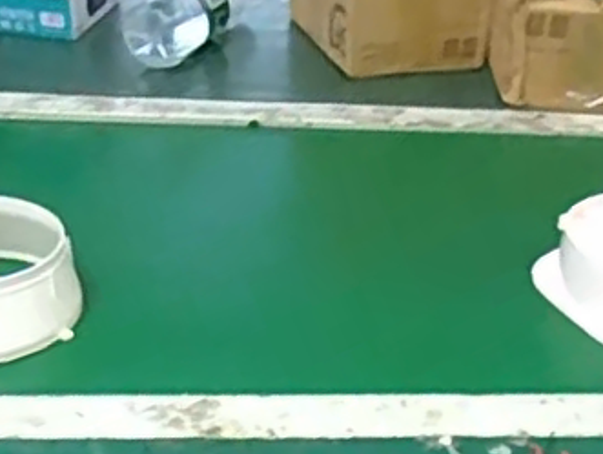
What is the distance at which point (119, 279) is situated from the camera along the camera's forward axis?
932 mm

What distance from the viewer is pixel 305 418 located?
0.56 meters

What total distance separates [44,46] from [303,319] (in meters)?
0.49

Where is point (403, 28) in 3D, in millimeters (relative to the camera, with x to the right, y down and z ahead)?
(103, -199, 1042)

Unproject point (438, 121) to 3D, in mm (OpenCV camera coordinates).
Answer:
(128, -98, 958)

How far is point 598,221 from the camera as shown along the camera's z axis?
2.266 feet

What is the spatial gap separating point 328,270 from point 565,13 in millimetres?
330

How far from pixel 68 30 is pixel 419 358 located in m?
0.56

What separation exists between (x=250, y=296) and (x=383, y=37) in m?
0.33

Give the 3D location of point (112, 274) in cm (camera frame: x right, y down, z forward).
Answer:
(-17.0, 4.4, 94.7)

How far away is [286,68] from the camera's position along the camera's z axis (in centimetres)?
120.0

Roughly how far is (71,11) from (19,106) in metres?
0.20

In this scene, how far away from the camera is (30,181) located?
105.8 centimetres

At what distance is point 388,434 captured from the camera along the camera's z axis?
553mm

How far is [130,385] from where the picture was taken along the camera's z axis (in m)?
0.77

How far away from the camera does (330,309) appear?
0.82 metres

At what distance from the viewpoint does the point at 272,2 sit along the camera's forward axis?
50.14 inches
